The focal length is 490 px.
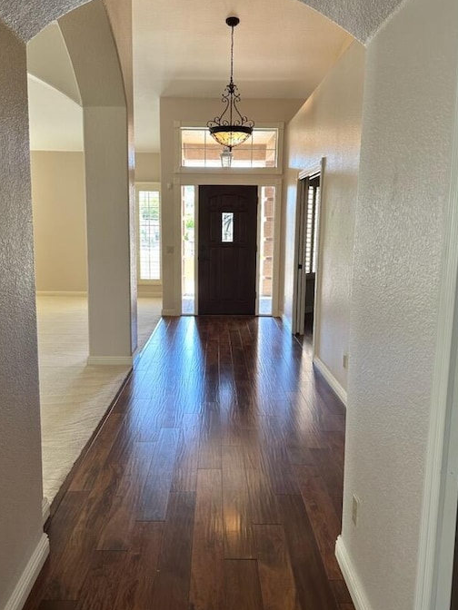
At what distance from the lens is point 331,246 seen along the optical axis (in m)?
4.59

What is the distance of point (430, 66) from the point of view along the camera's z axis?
51.8 inches

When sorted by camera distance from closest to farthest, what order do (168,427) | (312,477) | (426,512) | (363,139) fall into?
(426,512)
(363,139)
(312,477)
(168,427)

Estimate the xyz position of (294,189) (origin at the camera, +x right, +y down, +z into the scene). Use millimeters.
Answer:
(877, -1548, 6568)

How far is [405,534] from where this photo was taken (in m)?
1.43

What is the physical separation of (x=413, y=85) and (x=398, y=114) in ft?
0.37

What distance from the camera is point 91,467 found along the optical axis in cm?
285

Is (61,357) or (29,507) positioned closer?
(29,507)

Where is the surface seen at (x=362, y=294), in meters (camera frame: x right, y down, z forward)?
(0.50, -0.04, 1.86)

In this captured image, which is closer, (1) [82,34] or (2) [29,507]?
(2) [29,507]

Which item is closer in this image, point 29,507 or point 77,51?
point 29,507

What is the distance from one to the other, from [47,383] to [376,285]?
352 centimetres

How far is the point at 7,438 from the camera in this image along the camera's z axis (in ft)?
5.55

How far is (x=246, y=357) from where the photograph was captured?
544cm

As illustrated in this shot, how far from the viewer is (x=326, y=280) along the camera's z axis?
15.6ft

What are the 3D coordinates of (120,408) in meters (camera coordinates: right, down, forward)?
(-0.86, 0.82, 3.83)

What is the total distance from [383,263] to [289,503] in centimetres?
146

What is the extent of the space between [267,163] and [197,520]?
6289mm

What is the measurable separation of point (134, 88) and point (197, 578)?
682 cm

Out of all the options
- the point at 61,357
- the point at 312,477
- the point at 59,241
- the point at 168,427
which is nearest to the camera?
the point at 312,477

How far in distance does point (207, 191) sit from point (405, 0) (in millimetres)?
6308

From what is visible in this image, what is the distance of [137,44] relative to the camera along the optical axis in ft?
18.5

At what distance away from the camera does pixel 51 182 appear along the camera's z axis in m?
9.52
